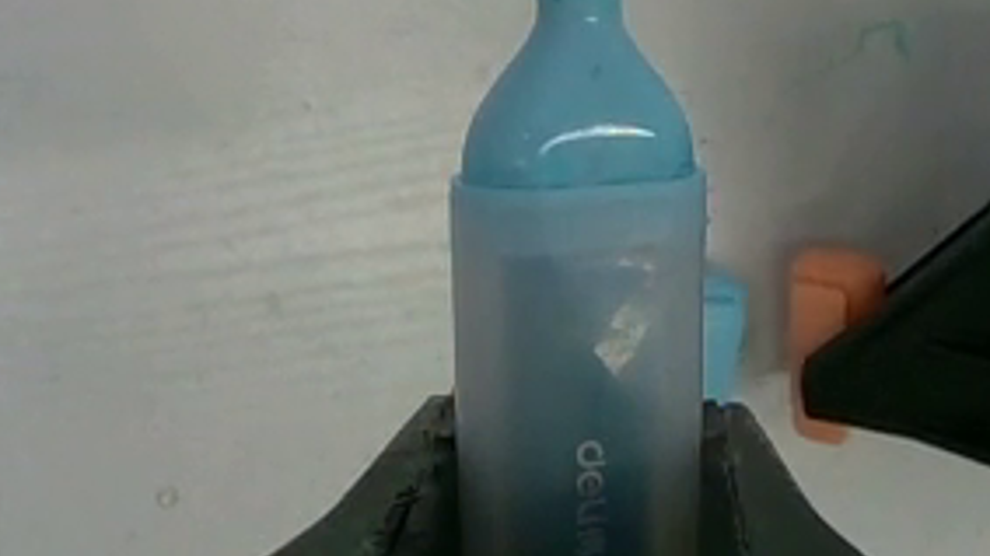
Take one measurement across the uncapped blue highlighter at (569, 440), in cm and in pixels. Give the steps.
Real size ≈ 2.2 cm
Edge pixels: (456, 440), (697, 440)
Size in pixels = 697 − 456 = 241 px
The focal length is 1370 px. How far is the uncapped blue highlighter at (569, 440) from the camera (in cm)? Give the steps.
Depth = focal length × real size ÷ size in pixels = 1370 × 2.2 ÷ 241 = 12.5 cm
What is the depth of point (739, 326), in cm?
32.6
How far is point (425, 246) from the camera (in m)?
0.305
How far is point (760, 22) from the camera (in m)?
0.326
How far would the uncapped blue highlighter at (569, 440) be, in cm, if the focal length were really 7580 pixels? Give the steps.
Depth = focal length × real size ÷ size in pixels = 7580 × 2.2 ÷ 241 = 69.2 cm
